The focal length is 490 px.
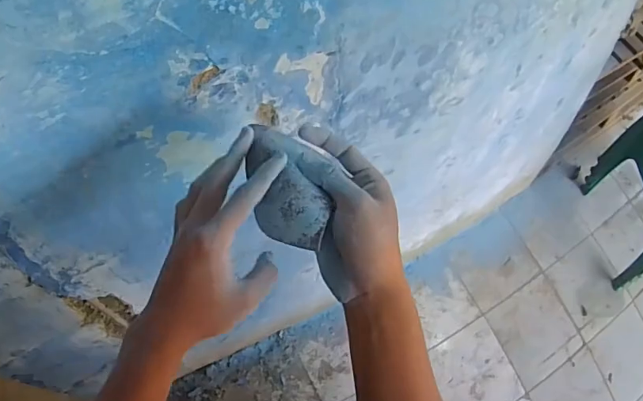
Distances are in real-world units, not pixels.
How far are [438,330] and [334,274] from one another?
121.1cm

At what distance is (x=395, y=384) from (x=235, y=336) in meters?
0.98

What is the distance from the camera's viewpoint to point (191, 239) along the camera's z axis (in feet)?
1.22

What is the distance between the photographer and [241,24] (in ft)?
1.56

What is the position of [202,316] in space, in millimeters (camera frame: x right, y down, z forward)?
(-91, 90, 361)

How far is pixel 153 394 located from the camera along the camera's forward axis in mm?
345

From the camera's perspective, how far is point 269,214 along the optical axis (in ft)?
1.33

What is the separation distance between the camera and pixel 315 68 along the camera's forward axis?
0.59 meters

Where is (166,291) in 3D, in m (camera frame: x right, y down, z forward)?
(-0.125, 0.074, 0.376)

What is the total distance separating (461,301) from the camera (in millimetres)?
1558

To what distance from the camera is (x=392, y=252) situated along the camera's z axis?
38.6 centimetres

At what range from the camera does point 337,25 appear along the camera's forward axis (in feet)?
1.80

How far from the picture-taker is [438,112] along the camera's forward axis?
2.860 ft

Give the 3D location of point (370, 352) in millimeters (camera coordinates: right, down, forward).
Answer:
(44, 124, 390)
